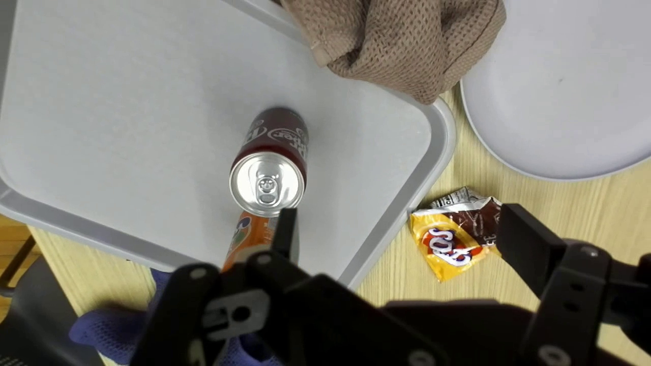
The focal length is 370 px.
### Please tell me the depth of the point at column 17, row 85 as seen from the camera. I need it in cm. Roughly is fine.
33 cm.

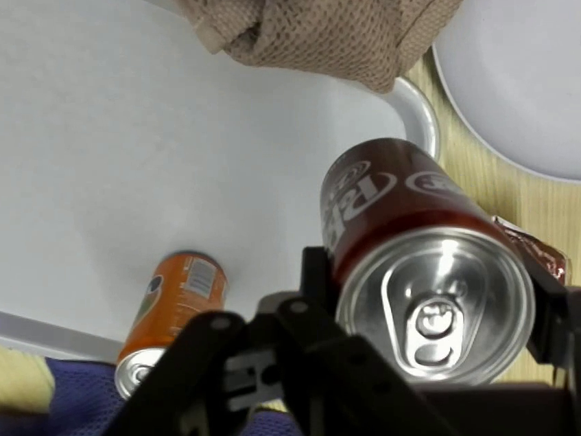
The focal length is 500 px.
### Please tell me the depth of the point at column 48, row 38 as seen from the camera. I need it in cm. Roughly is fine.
31 cm.

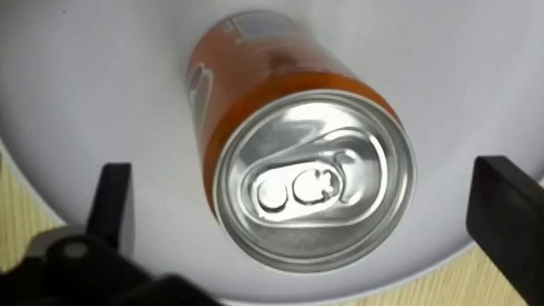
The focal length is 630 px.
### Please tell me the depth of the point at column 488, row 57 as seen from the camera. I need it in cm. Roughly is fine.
28 cm.

